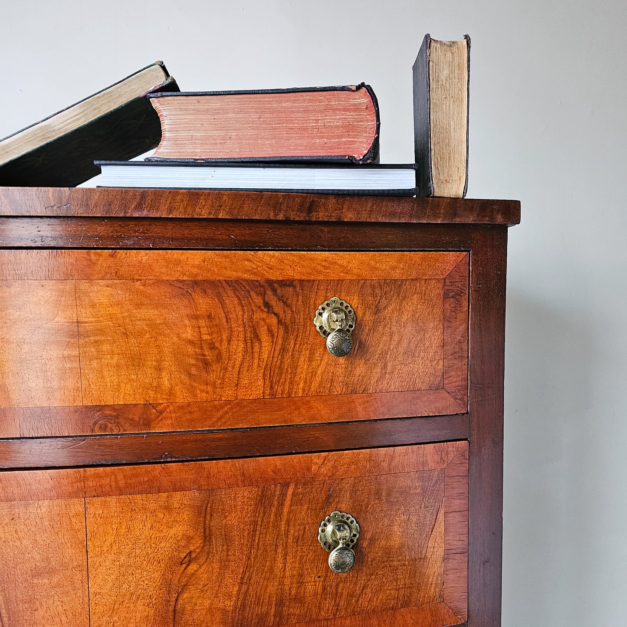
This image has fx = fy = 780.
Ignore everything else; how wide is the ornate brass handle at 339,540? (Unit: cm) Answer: approximately 3 cm
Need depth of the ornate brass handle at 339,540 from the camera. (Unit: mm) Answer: approximately 674 mm
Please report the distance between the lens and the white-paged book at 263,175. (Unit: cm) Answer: approximately 67 cm
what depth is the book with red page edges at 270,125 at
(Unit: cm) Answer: approximately 68 cm
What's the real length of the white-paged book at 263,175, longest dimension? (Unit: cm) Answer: approximately 27 cm
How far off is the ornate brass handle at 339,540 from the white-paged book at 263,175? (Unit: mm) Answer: approximately 321 mm
